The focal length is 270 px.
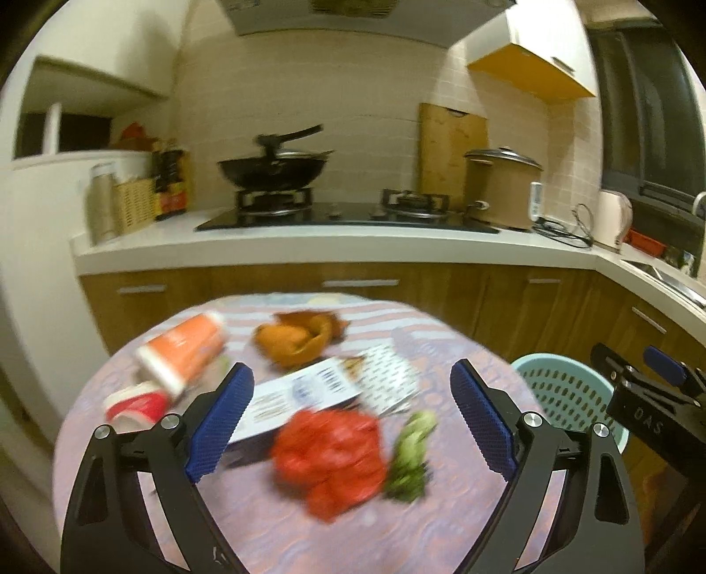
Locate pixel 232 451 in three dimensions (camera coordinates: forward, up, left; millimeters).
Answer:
(184, -134, 101)

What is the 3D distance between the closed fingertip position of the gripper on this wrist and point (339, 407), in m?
0.098

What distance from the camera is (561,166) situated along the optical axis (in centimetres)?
93.5

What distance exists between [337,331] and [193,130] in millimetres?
1016

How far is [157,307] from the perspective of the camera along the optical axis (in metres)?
0.486

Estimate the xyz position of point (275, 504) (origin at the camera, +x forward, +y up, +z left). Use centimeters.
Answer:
(16.0, -16.8, 6.1)

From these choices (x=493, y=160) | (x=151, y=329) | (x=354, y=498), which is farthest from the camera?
(x=493, y=160)

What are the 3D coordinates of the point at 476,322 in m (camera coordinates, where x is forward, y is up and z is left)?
(0.620, -0.072, -0.306)

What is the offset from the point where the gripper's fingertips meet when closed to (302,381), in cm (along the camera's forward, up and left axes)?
(10.1, -4.5, 4.5)

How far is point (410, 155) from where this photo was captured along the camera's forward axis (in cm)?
96.6

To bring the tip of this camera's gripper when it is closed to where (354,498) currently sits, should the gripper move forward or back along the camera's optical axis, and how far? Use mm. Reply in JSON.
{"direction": "forward", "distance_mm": 23}

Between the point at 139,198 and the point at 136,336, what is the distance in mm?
394

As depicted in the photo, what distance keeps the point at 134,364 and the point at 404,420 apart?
1.152 feet

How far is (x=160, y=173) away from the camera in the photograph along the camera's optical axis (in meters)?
0.681

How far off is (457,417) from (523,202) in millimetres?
695

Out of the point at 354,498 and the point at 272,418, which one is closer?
the point at 354,498

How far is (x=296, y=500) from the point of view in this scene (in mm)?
167

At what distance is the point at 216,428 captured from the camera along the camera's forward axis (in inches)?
2.93

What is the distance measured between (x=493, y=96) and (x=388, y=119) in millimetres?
544

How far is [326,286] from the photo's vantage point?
518 millimetres

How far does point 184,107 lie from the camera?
0.734 meters

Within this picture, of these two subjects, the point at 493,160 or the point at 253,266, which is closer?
the point at 253,266

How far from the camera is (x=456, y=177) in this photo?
0.964 metres

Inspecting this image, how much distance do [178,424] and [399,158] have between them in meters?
1.093

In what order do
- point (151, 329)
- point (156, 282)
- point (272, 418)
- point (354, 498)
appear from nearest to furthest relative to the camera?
point (354, 498), point (272, 418), point (151, 329), point (156, 282)

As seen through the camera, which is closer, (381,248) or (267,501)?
(267,501)

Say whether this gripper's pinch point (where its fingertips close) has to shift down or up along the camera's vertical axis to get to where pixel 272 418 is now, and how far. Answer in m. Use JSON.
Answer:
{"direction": "down", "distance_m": 0.067}
